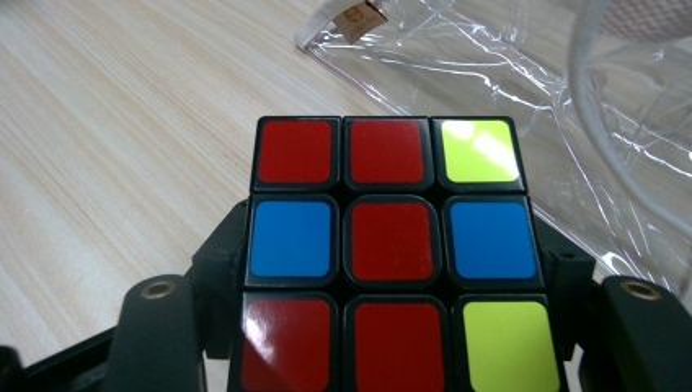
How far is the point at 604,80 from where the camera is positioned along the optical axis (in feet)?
0.737

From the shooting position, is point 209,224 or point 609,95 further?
point 609,95

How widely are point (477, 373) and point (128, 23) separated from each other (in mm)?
273

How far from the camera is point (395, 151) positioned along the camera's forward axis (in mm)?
80

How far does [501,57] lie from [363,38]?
9.1cm

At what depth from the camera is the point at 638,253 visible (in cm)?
17.0

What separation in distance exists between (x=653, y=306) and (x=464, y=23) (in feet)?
0.756

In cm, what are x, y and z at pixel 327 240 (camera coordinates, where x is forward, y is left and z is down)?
(7.2, 0.4, 0.9)

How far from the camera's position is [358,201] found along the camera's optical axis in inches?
2.94

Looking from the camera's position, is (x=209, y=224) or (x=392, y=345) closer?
(x=392, y=345)

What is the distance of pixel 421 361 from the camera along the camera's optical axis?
6.2 cm

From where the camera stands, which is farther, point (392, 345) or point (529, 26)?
point (529, 26)

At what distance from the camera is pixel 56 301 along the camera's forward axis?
0.147m

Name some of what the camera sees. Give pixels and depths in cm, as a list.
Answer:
- puzzle cube (395, 252): 7.0 cm
- small tag (359, 17): 19.9 cm

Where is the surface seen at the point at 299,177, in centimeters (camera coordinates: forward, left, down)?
(7.8, 1.0, -0.4)

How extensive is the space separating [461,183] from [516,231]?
1.5cm

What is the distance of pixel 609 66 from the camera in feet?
0.759

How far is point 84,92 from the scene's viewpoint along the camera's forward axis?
19.9 centimetres
